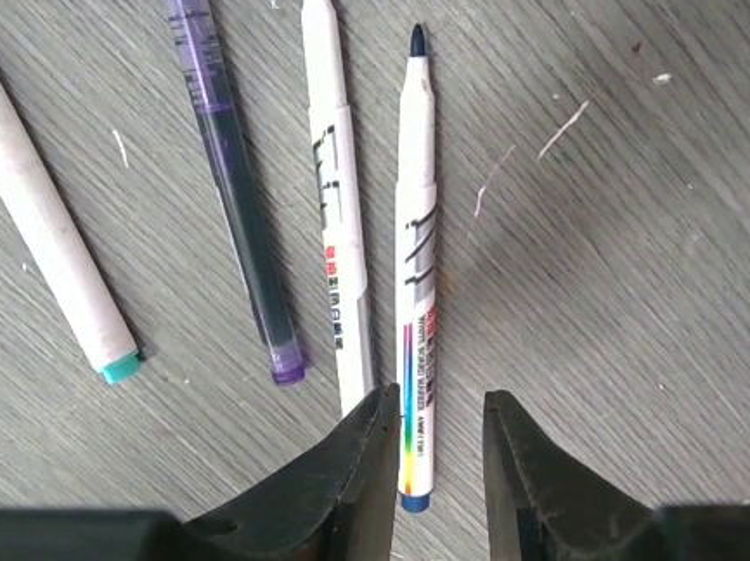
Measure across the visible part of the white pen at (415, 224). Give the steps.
Physical size ≈ 13.4 cm
Opposite edges: (415, 26), (415, 511)
Apparent size = 511 − 26 = 485 px
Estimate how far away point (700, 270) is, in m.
0.172
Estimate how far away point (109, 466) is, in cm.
22.5
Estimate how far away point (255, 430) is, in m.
0.211
